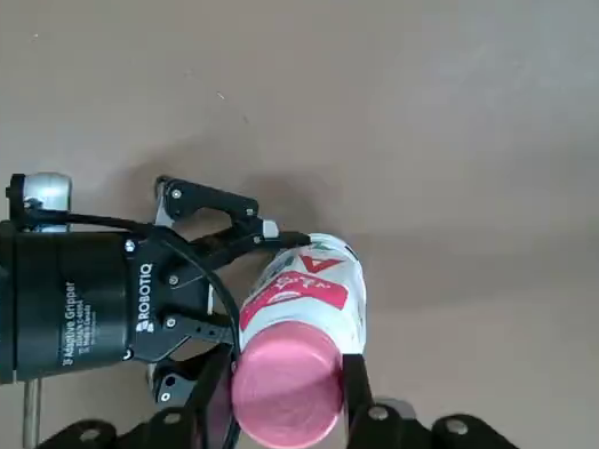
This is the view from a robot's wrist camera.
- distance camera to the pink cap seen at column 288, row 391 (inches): 5.5
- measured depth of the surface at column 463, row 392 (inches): 13.6
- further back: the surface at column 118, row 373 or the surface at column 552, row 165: surface at column 118, row 373
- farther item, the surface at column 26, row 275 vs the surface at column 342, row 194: surface at column 342, row 194
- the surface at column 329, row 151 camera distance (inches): 13.1
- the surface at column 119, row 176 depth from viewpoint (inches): 13.7
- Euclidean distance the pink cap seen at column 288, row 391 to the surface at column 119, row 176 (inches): 10.5
